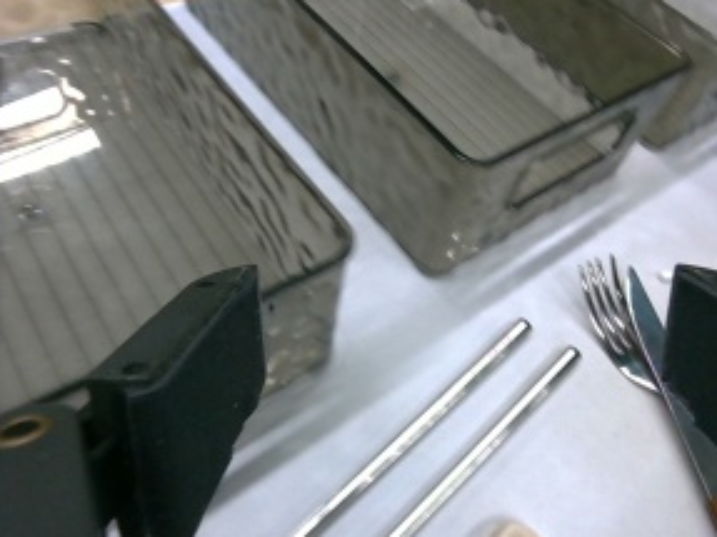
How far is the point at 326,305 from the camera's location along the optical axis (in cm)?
18.1

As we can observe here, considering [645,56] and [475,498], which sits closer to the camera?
[475,498]

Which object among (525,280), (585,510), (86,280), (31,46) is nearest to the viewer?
(585,510)

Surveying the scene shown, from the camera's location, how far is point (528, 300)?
249mm

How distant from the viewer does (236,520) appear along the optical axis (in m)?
0.190

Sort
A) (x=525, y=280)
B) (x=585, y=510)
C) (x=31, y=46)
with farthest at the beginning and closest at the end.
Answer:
(x=31, y=46), (x=525, y=280), (x=585, y=510)

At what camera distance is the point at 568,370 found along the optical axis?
9.02 inches

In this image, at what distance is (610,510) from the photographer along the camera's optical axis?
19.7cm

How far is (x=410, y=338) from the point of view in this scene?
234mm

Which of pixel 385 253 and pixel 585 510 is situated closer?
pixel 585 510

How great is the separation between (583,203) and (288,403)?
0.623 feet

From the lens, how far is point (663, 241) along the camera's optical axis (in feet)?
0.913

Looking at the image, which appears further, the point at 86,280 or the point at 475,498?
the point at 86,280

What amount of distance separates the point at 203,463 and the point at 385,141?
17.2 cm

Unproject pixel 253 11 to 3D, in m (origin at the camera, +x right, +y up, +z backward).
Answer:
(-0.052, 0.129, -0.276)

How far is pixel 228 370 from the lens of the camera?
8.6 cm

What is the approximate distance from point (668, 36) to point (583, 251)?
0.431 ft

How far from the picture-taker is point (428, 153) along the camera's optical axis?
0.670 ft

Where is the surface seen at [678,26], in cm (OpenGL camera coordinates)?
(17.3, 13.1, -27.1)

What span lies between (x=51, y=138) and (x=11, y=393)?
0.428 feet

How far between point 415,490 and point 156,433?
0.152 m

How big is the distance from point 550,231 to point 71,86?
263 mm

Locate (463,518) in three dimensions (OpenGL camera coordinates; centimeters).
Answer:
(3.8, -9.0, -19.4)
